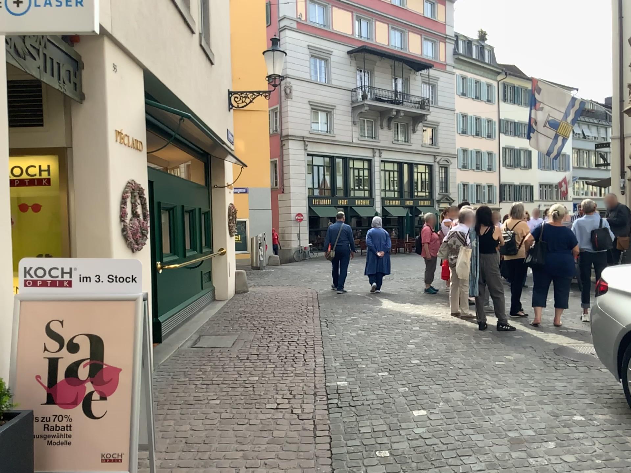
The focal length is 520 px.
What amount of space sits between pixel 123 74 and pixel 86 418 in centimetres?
309

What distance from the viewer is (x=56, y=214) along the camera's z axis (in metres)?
4.35

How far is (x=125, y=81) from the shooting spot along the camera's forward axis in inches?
181

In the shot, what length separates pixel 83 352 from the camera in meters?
2.64

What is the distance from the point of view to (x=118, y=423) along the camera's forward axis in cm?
259

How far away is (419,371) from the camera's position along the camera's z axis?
485 centimetres

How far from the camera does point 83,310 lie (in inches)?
105

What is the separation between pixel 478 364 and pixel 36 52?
14.7 ft

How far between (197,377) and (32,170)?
2.33 meters

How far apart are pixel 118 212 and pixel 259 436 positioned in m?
2.23

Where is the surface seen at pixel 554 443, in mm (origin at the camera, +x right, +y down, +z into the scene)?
(1523, 1289, 3242)

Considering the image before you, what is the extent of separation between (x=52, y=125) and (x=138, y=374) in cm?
272

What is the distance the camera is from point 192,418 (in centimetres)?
391

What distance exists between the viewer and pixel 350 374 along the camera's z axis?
4957mm

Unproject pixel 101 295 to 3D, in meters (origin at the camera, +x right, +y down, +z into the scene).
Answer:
(-1.07, 0.30, 2.65)

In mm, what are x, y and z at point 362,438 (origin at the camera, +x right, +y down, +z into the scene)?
(356, 1378, 3551)

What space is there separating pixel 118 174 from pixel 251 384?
2202mm

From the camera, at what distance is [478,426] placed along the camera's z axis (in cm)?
357
